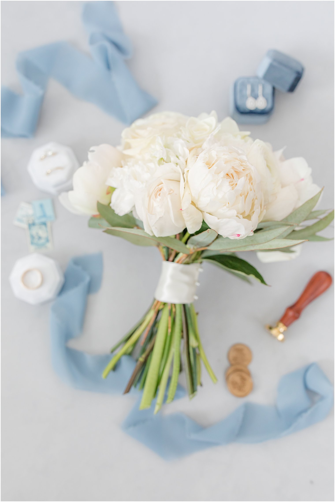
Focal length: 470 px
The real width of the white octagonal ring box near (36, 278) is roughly 58 millimetres.
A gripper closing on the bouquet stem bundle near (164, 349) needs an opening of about 88 millimetres.
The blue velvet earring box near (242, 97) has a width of 48 millimetres.
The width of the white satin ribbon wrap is 45 millimetres.
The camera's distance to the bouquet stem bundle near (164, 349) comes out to 462 millimetres.
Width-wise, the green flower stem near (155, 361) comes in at 8 millimetres.
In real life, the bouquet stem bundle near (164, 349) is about 177 millimetres long.
